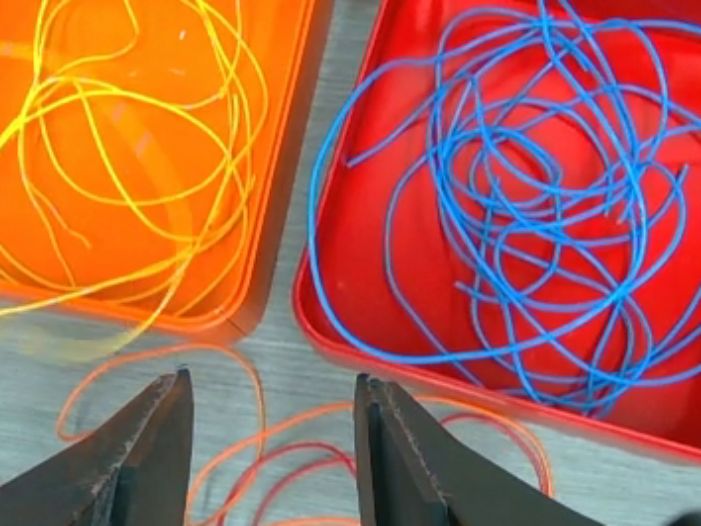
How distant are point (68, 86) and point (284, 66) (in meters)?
0.102

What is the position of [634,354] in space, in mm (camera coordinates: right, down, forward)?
(118, 39, 331)

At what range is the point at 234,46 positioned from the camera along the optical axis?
1.191ft

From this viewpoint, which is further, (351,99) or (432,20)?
(432,20)

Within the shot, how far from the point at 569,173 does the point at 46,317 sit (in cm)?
24.1

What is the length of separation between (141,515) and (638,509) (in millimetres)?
275

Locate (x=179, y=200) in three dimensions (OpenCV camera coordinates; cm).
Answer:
(-7.8, -2.8, 34.7)

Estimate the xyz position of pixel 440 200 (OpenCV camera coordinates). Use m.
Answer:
(0.038, -0.027, 0.343)

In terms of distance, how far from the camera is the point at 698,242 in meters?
0.342

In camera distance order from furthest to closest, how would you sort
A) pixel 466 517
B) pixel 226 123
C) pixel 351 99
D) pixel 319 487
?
pixel 226 123 → pixel 319 487 → pixel 351 99 → pixel 466 517

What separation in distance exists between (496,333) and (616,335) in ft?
0.164

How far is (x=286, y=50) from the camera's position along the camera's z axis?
36.2cm

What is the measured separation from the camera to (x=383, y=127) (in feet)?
1.161

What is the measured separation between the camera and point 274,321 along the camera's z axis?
0.338m

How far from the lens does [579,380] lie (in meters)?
0.325

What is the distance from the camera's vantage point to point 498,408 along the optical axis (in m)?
0.301

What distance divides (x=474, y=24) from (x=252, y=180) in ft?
0.406

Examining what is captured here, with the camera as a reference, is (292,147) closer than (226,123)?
Yes

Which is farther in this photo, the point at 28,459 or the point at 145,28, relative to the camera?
the point at 145,28

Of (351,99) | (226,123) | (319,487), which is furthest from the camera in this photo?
(226,123)

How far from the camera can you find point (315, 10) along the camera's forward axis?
324mm

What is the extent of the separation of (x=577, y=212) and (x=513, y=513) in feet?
0.912

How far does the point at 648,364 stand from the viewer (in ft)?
1.070
